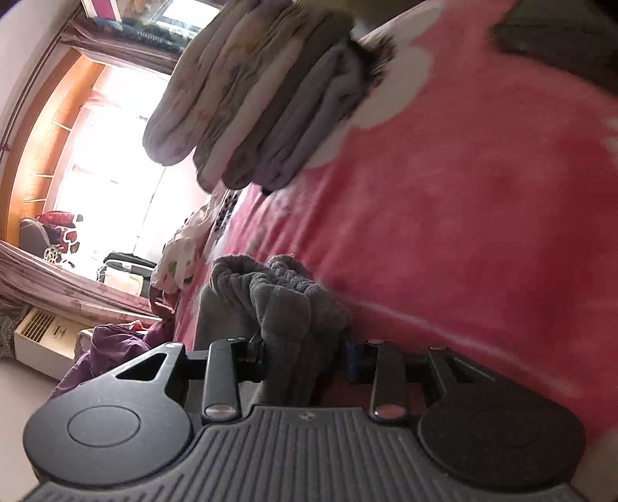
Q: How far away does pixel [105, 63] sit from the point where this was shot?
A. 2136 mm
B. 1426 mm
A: B
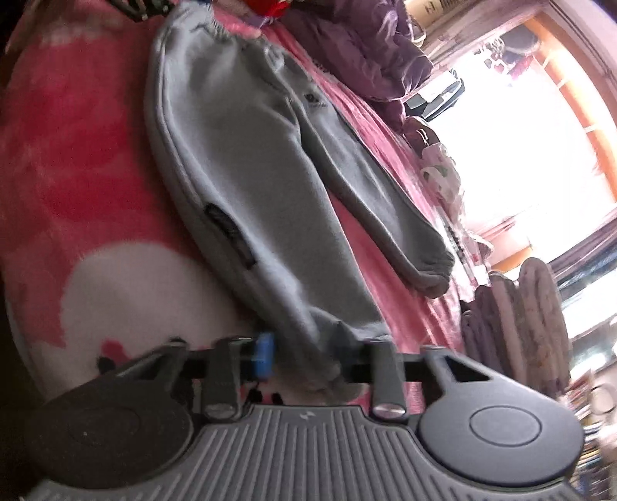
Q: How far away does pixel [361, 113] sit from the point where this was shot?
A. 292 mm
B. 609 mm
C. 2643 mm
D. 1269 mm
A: B
